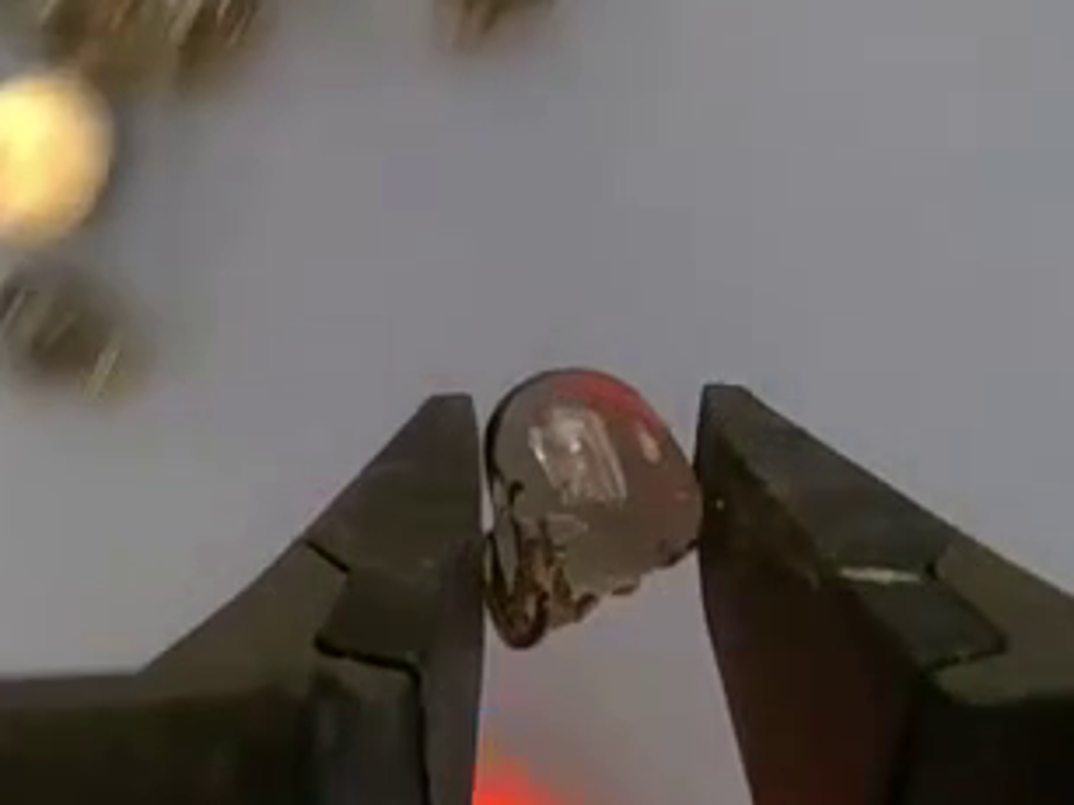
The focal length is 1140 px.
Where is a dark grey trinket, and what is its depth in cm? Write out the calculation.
Pixel: (585, 495)
Endpoints: (511, 393), (619, 593)
Size in pixels = √((619 - 511)² + (593 - 393)²) = 227 px
Actual size ≈ 1.9 cm
Depth = focal length · actual size / size in pixels = 1140 · 1.9 / 227 = 9.5 cm
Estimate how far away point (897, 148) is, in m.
0.180
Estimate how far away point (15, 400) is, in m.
0.183
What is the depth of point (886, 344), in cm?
18.3
